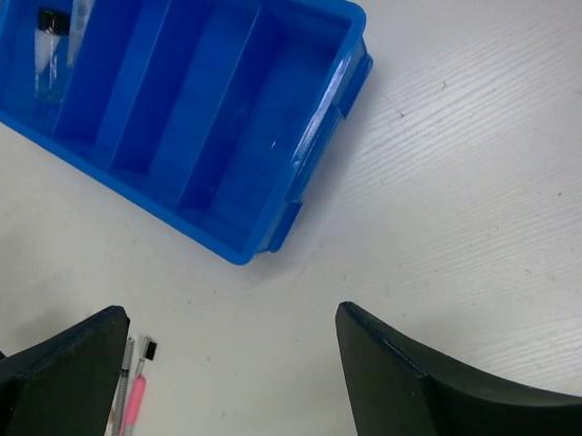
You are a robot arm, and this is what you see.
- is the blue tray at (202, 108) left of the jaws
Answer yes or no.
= Yes.
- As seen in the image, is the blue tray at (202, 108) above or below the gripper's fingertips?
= Above.
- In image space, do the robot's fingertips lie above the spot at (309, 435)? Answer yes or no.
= Yes.
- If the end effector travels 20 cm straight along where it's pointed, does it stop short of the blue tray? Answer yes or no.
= Yes.
